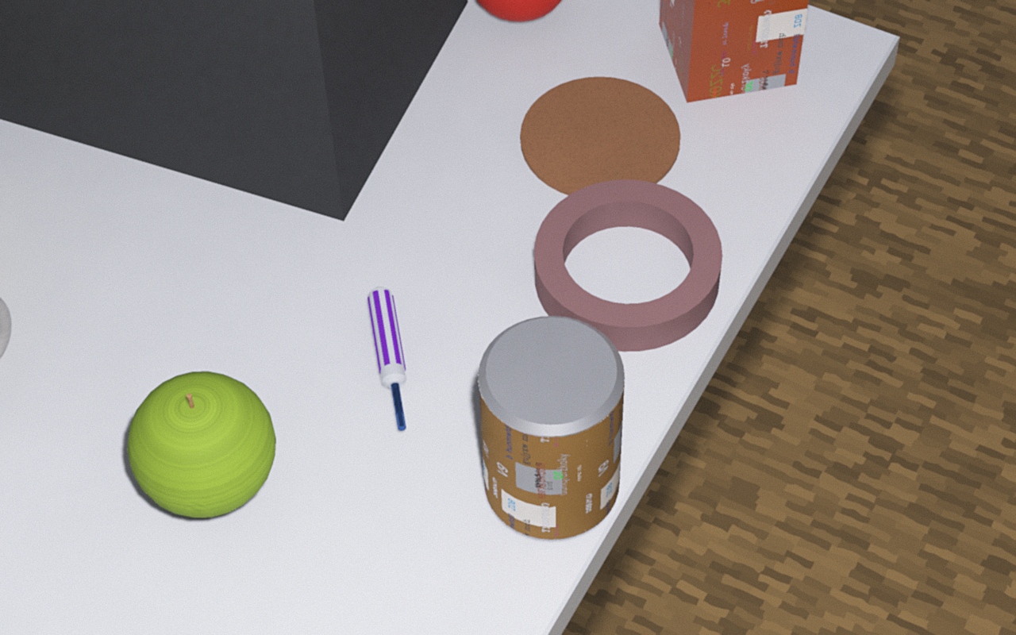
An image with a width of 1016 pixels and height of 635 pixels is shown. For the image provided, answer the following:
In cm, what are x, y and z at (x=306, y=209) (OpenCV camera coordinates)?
(-12.2, -6.5, 119.8)

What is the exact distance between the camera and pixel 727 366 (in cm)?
222.7

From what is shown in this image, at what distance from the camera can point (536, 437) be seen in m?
0.97

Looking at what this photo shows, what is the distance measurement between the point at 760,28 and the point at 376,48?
236 millimetres

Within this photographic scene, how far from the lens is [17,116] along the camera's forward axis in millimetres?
1238

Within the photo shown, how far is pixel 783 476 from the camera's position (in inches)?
84.21

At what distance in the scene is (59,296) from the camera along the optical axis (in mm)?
1163

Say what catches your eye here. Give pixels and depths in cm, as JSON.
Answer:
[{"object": "screwdriver", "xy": [388, 346], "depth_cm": 111.8}, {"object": "can", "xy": [552, 426], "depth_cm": 97.0}]

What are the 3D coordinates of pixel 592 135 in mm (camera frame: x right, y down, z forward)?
(53, -113, 1224)

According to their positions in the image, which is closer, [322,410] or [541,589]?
[541,589]

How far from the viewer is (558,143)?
48.07 inches

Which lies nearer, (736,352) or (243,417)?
(243,417)

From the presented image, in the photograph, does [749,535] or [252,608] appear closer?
[252,608]

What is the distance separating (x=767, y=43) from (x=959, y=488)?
1.03 metres

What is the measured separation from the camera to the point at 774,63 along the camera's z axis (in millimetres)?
1230

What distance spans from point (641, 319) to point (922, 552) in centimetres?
106.0

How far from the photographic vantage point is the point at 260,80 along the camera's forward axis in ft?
3.66

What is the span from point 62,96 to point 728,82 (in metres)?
0.41
